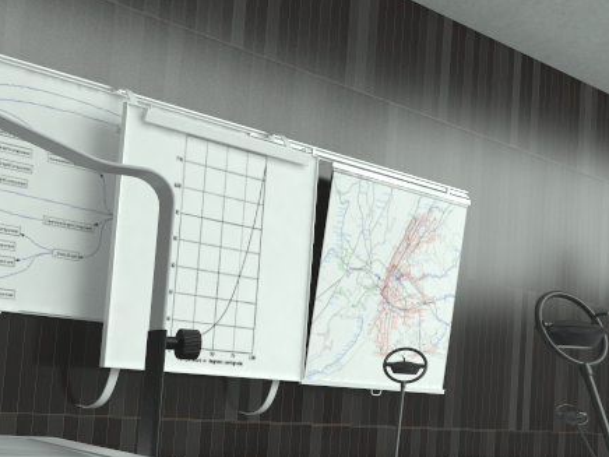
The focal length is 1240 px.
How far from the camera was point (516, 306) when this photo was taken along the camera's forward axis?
7.63 meters

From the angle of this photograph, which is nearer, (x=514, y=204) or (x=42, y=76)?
(x=42, y=76)

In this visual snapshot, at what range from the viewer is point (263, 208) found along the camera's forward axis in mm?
5637

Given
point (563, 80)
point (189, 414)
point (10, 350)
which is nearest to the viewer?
point (10, 350)

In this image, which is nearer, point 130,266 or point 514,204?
point 130,266

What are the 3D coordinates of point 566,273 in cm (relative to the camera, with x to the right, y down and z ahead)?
(173, 30, 813)

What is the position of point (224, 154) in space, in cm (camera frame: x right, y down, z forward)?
(-35, -32, 548)

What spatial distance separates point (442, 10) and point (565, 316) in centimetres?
224

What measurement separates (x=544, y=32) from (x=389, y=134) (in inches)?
59.7

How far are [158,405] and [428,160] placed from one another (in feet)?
18.6

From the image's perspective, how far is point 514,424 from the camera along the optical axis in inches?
298

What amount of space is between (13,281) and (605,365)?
16.1 ft

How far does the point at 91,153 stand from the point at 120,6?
2.27ft

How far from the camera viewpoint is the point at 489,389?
7.37 meters

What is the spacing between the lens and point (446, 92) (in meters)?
7.20

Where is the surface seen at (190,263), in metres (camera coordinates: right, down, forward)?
(-0.48, 0.15, 5.28)

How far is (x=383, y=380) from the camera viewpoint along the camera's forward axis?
21.3 ft

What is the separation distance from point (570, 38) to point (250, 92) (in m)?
2.70

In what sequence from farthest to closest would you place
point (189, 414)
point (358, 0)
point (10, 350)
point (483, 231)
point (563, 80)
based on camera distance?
point (563, 80) > point (483, 231) > point (358, 0) > point (189, 414) > point (10, 350)

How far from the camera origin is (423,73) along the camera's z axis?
704cm

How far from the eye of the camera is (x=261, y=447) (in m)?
5.88

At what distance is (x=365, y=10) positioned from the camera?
6.68 metres

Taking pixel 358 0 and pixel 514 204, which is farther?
pixel 514 204
